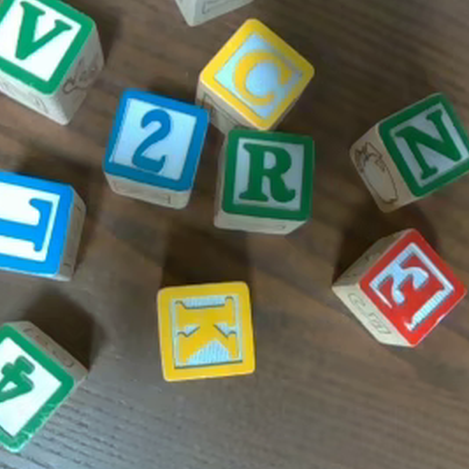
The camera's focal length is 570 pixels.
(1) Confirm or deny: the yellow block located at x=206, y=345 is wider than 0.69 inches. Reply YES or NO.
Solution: YES.
